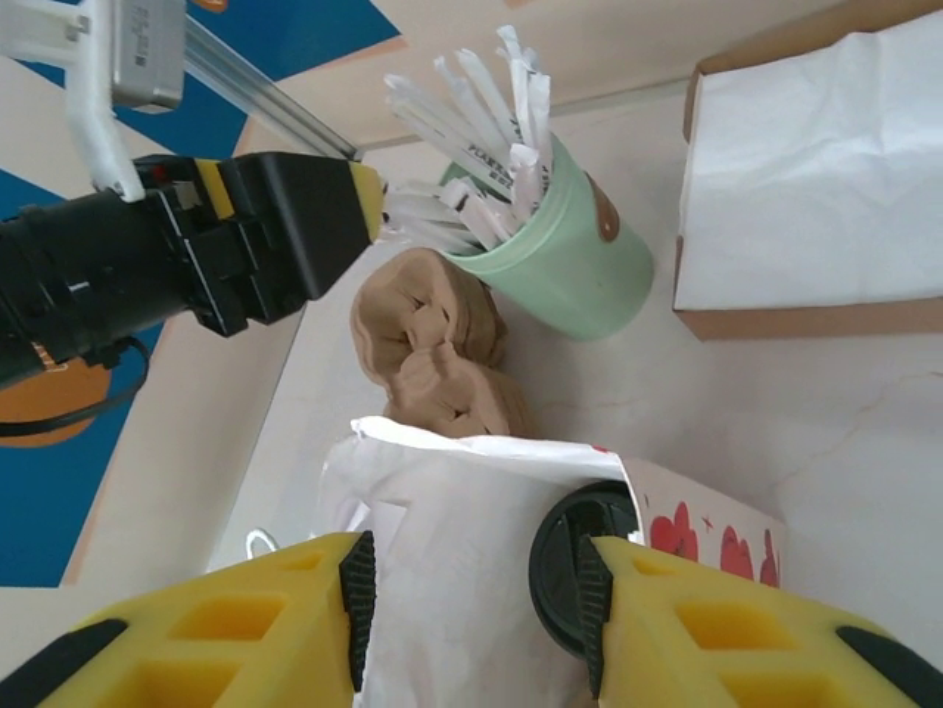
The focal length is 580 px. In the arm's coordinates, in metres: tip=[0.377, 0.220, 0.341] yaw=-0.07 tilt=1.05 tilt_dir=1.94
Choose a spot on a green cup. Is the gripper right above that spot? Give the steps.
Green cup: pixel (581, 273)
Where the gripper would land: (808, 607)
Gap right in the image ≈ -0.084 m
Gap up in the image ≈ 0.211 m
Image right, in the arm's axes = (cos(yaw), sin(yaw)) = (cos(-0.07), sin(-0.07)) = (0.998, -0.070)
Image up, in the arm's axes = (-sin(yaw), cos(yaw)) = (0.070, 0.998)
Move = gap right * image right + gap up * image up = -0.084 * (0.998, -0.070) + 0.211 * (0.070, 0.998) = (-0.069, 0.216) m
New position = tip + move = (0.377, 0.220) + (-0.069, 0.216) = (0.308, 0.436) m
Distance to move = sqrt((-0.069)^2 + 0.216^2) = 0.227 m
Lined up (within 0.02 m)? 0.227 >= 0.02, so no
